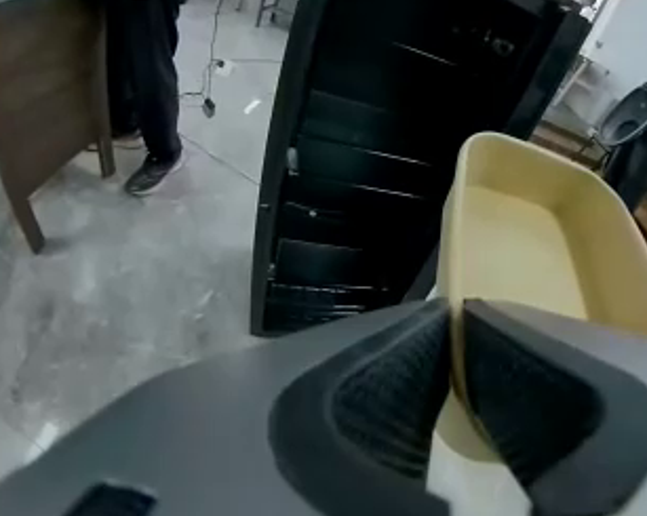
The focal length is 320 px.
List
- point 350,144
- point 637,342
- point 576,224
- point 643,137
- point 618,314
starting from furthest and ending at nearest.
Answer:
point 643,137 → point 350,144 → point 576,224 → point 618,314 → point 637,342

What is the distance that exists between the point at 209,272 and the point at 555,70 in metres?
1.13

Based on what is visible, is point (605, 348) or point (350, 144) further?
point (350, 144)

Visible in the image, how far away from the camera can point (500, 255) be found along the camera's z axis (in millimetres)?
153

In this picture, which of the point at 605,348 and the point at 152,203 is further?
the point at 152,203

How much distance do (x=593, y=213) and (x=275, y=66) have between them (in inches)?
100.48

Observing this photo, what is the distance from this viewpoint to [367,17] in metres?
0.37

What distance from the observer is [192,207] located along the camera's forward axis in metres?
1.29

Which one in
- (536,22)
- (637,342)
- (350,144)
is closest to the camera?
(637,342)

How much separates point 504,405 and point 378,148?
1.769 feet

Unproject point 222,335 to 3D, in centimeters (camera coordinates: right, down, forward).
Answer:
(-30.0, 23.4, 102.8)

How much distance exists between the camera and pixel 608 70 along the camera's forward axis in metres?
2.21

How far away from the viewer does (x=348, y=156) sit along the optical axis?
58.7 centimetres

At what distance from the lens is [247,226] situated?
50.62 inches

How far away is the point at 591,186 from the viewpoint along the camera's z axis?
0.457 ft

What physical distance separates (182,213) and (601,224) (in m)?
1.32

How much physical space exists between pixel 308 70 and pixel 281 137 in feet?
0.38

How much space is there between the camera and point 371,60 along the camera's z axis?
42.4cm

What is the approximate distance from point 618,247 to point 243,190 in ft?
4.56

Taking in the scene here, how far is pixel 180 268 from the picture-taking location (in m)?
1.13

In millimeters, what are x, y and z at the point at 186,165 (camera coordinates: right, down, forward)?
(-614, -367, 1410)

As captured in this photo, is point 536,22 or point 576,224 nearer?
point 576,224

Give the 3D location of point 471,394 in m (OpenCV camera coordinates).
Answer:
(0.048, 0.052, 0.109)
